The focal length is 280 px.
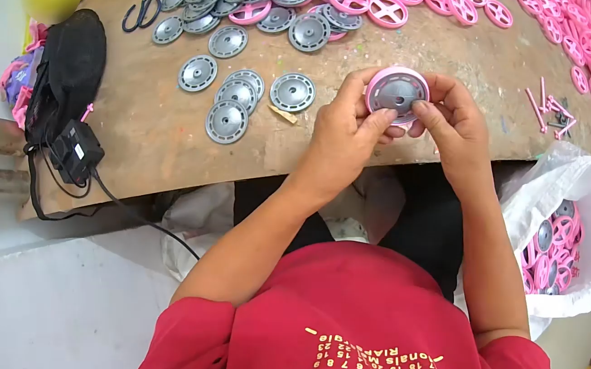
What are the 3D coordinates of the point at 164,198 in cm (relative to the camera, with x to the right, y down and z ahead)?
(-51.2, 4.5, 100.5)

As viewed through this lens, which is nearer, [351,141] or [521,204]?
[351,141]

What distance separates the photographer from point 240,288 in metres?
0.275

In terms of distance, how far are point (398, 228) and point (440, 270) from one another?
0.439 ft

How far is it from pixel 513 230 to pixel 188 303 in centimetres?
41.2

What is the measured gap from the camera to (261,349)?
7.72 inches

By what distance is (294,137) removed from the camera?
353 millimetres

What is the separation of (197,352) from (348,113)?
0.239 metres

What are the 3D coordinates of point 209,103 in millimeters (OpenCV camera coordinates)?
(-118, -113, 359)

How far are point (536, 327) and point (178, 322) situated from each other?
1.945 ft

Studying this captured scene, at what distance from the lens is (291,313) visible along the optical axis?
26.2 centimetres

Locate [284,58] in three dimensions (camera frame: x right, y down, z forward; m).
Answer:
(-0.016, -0.175, 0.359)

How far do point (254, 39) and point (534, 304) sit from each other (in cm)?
60.7

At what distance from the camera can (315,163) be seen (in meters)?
0.251

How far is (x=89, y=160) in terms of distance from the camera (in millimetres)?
337

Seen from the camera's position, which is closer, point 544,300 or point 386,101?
point 386,101

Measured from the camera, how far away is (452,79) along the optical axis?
0.727 feet

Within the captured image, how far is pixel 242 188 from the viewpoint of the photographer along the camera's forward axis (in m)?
0.501

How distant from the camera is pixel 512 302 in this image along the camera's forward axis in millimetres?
228

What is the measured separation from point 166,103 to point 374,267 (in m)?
0.376
